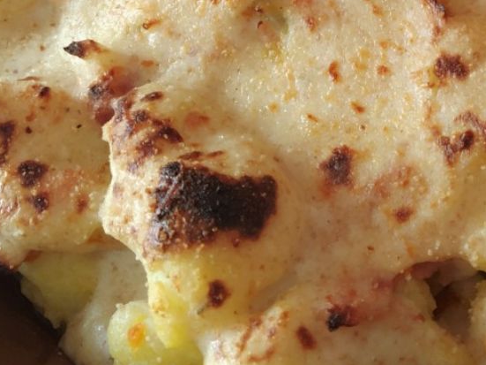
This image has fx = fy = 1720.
**Question:** How much jaw opening does the charred dark spot located at 207,206 require? (in cm) Leave out the unit.
**Answer:** 2.8

**Question:** Depth of the charred dark spot located at 207,206 from the viewer? (in cm) Leave out the unit.
**Answer:** 38.7

